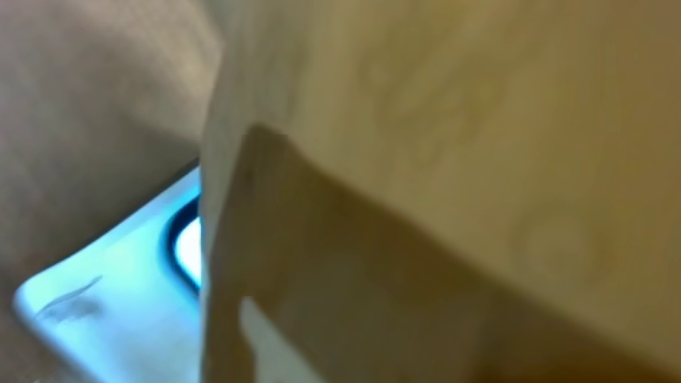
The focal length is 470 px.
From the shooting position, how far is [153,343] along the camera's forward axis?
0.17m

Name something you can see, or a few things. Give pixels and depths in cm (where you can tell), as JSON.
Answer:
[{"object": "scanner", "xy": [113, 312], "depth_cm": 16.2}, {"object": "packet", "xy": [525, 166]}]

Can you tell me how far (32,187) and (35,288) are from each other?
0.155ft

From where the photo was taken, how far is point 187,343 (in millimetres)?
165

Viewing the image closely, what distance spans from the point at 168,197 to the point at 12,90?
93 millimetres

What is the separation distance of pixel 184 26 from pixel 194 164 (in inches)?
3.21

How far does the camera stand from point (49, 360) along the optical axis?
185 mm

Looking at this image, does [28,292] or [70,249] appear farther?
[70,249]

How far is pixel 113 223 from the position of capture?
0.22 m

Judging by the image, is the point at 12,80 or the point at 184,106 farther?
the point at 184,106

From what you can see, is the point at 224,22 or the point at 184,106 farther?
the point at 224,22

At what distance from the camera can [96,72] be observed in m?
0.23

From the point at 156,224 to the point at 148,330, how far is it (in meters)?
0.04

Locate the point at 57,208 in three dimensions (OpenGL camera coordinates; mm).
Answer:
(-116, -7, -202)

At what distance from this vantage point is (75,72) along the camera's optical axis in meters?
0.22

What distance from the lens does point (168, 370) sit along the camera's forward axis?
171 mm

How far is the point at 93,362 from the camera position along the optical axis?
185 mm

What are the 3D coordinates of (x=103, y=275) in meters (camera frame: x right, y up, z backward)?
(-0.076, -0.027, -0.156)
